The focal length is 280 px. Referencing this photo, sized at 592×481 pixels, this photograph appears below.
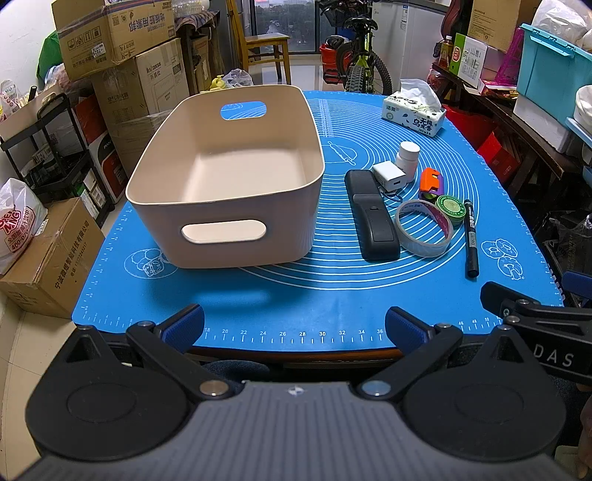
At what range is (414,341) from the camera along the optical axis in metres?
0.10

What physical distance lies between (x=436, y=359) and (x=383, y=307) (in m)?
0.22

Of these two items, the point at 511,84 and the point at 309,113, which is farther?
the point at 511,84

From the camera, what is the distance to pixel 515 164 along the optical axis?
749mm

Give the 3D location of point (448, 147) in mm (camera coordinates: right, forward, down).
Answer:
(321, 506, -206)

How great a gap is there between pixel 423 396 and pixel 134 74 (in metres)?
1.12

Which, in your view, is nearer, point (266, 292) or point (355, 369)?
point (355, 369)

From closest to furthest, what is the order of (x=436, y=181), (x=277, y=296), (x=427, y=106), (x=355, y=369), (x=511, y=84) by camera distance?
(x=355, y=369) → (x=277, y=296) → (x=436, y=181) → (x=427, y=106) → (x=511, y=84)

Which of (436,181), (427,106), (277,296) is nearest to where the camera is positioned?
(277,296)

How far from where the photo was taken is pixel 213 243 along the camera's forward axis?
10.46 inches

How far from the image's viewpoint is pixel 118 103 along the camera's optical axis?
0.81 metres

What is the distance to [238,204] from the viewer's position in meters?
0.22

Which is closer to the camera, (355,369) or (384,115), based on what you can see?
(355,369)

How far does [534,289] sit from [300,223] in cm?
34.2

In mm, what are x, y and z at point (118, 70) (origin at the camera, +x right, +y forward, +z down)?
(-660, 697, -627)

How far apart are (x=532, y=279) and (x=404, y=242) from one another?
21.5cm

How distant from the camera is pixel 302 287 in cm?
30.0

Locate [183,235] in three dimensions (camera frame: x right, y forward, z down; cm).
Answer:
(-11.2, 25.3, -0.7)

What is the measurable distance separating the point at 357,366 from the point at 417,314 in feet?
0.28

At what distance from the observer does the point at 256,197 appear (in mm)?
218

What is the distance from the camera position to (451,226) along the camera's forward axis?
1.083 ft

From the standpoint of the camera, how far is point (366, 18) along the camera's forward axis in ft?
2.40

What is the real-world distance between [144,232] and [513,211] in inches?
23.81
